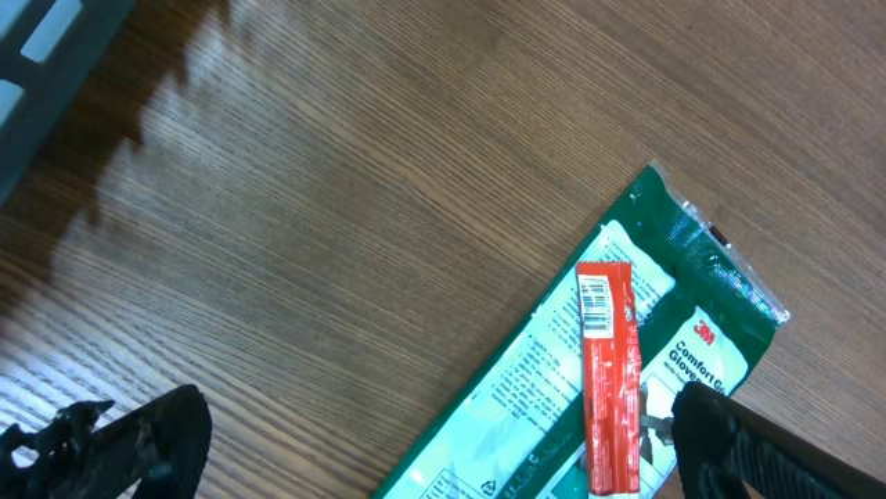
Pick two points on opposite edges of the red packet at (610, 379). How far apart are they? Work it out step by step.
Actual size ≈ 2.8 cm
Edges: (584, 381), (639, 378)
Apparent size = √((639 − 584)² + (381 − 378)²) = 55 px
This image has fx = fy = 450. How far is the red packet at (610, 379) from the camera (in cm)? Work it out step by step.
Depth = focal length × actual size / apparent size = 450 × 2.8 / 55 = 22.9 cm
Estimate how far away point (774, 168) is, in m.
0.28
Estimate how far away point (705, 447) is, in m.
0.08
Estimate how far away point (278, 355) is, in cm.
22.0
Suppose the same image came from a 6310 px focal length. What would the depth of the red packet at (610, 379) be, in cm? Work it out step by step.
Depth = focal length × actual size / apparent size = 6310 × 2.8 / 55 = 321.2 cm
